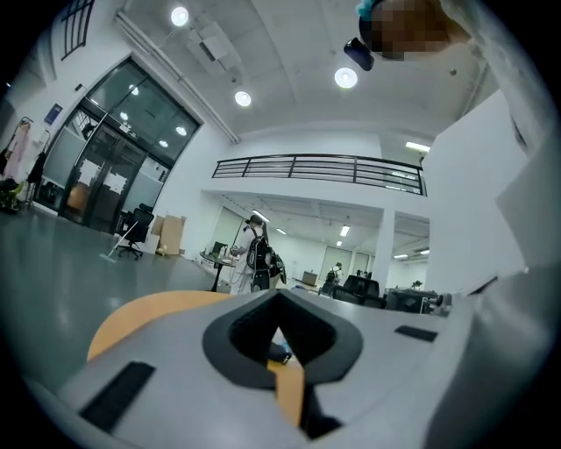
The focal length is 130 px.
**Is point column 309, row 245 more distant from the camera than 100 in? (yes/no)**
yes

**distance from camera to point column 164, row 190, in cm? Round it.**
about 297 cm

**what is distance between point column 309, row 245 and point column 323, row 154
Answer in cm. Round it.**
about 390 cm

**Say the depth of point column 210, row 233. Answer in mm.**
about 4615 mm

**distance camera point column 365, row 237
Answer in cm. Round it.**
about 417 cm

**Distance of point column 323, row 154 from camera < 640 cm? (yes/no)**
yes

